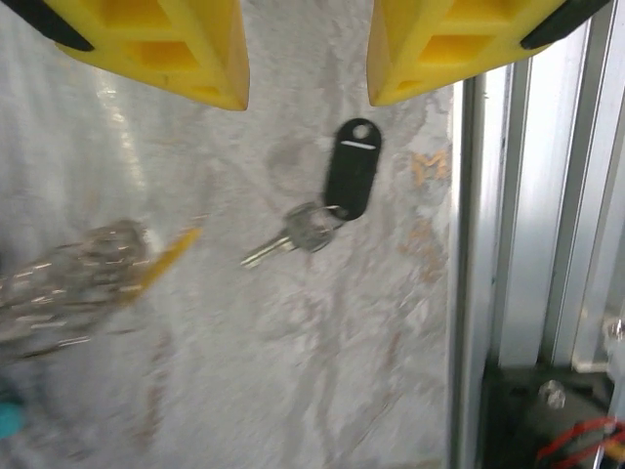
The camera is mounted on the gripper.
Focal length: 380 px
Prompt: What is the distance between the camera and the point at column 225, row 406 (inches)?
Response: 10.0 inches

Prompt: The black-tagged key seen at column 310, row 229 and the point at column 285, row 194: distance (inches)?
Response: 0.8 inches

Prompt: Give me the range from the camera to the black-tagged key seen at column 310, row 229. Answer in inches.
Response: 7.6 inches

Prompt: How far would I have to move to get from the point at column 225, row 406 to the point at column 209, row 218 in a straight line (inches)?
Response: 5.4 inches

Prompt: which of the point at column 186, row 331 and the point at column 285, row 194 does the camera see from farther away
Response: The point at column 186, row 331

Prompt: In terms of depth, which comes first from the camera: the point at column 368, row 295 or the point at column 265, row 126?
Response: The point at column 265, row 126

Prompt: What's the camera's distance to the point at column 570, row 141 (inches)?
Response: 6.7 inches

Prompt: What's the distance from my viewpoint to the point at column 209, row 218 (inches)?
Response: 7.8 inches

